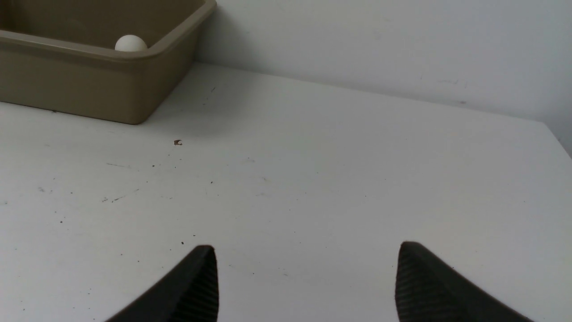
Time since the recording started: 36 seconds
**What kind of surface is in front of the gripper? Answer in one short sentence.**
It is a plain, pale surface with some dark specks and scuff marks.

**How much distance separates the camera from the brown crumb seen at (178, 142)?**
41.9 cm, roughly.

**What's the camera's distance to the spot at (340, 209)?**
About 36.9 cm.

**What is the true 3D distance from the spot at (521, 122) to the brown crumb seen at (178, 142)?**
It comes to 46.1 cm.

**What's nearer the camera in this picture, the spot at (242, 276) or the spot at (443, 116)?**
The spot at (242, 276) is the nearer one.

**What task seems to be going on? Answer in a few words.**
Possibly picking items from a bin

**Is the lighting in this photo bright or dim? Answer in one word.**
Dim

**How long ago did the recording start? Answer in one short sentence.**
The recording started 36 seconds ago.

